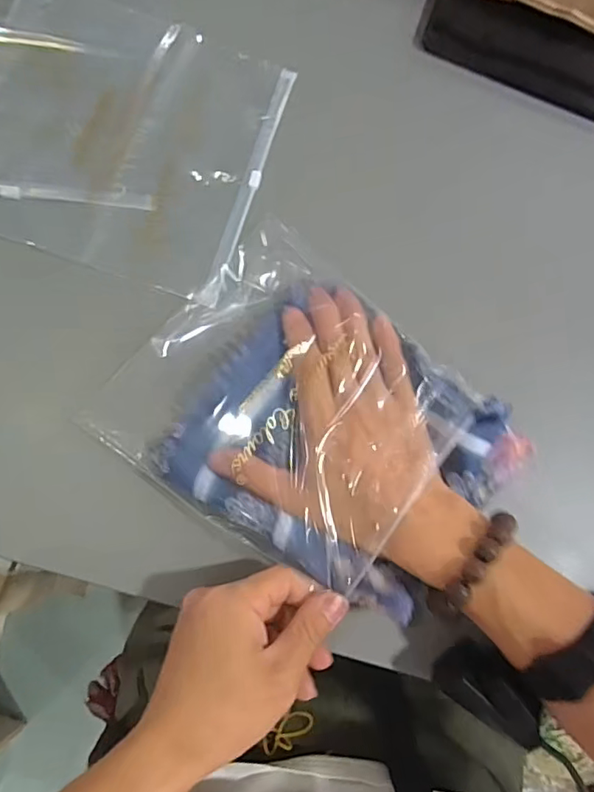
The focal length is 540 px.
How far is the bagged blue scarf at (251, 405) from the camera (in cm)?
34.7
